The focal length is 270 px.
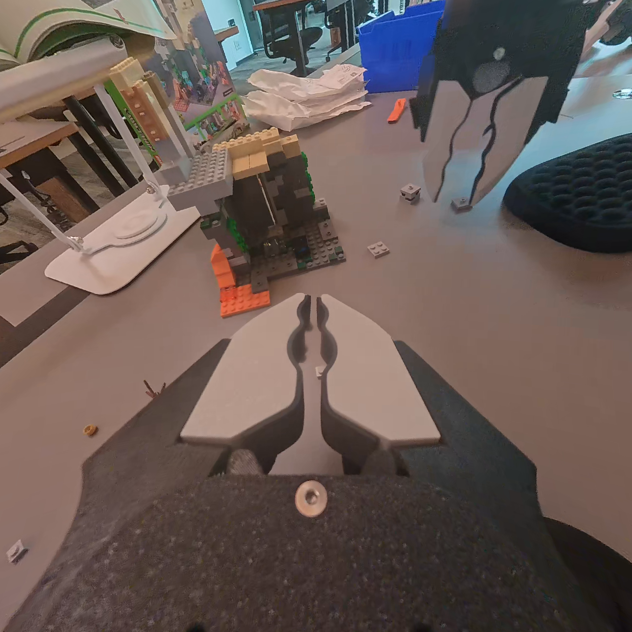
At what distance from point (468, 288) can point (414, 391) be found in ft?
0.587

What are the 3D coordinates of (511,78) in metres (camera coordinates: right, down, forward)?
(0.139, -0.170, 0.189)

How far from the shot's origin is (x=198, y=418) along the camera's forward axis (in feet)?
0.220

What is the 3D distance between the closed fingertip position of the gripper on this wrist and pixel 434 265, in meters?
0.151

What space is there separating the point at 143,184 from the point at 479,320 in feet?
1.909

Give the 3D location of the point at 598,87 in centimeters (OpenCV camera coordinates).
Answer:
(40.7, -33.0, 38.2)

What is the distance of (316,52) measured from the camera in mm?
3926

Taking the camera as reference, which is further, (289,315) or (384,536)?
(289,315)

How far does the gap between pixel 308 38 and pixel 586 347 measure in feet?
12.792

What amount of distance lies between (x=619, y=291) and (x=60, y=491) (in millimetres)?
417

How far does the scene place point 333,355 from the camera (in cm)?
9.2

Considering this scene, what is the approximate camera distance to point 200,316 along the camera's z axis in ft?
0.842

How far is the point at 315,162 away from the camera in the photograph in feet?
1.347

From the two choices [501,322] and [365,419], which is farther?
[501,322]

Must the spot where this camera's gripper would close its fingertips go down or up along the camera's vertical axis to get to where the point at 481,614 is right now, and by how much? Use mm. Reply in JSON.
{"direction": "down", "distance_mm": 51}

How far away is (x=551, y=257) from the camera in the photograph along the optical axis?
0.728ft

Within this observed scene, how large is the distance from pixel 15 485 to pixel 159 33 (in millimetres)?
461

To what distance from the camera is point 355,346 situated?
0.092 m

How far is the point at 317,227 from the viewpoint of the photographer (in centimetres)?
30.1

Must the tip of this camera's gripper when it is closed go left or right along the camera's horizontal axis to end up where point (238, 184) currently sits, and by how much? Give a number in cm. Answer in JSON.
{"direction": "left", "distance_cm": 7.6}

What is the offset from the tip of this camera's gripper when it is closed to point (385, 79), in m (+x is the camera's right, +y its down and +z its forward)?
(0.139, -0.458, 0.380)

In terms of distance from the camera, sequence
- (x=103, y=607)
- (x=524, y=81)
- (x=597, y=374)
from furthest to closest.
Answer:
(x=524, y=81) > (x=597, y=374) > (x=103, y=607)

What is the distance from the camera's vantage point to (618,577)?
0.105m

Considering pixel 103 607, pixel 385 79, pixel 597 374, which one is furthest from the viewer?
pixel 385 79

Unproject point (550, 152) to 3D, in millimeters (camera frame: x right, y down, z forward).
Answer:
(274, -191, 309)

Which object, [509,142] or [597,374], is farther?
[509,142]

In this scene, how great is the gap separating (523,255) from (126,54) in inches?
18.04
